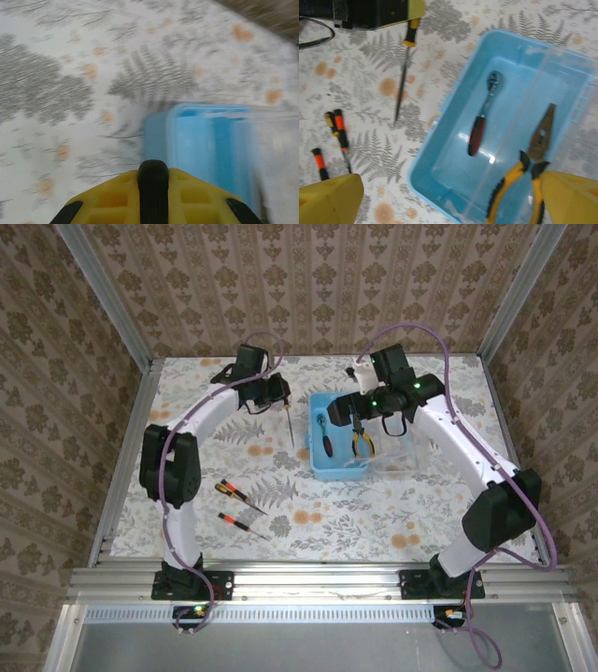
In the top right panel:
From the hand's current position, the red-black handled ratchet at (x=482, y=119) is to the right.
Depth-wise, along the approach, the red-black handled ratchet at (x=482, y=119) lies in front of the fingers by 19.6 centimetres.
